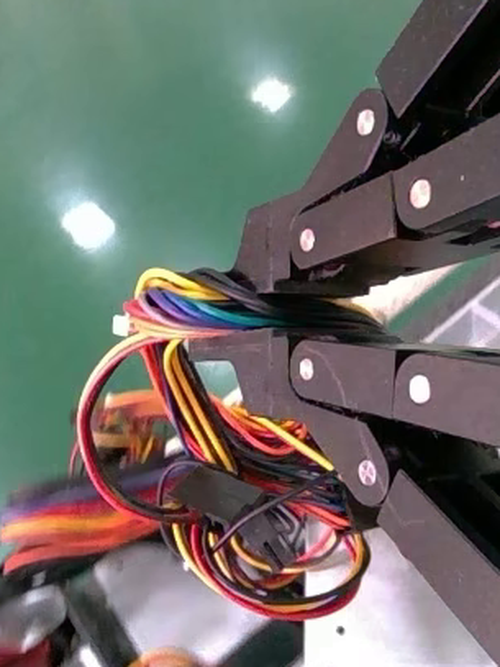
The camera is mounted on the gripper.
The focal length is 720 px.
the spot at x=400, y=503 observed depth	3.7in
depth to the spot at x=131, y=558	13.4in
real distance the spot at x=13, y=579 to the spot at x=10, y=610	0.7in
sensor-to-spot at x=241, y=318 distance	5.5in
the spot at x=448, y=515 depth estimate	3.4in
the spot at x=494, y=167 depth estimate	3.1in
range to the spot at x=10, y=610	12.8in
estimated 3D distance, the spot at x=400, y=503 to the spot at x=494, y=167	1.7in
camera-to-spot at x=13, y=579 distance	12.6in
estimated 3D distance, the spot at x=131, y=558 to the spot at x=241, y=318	9.3in
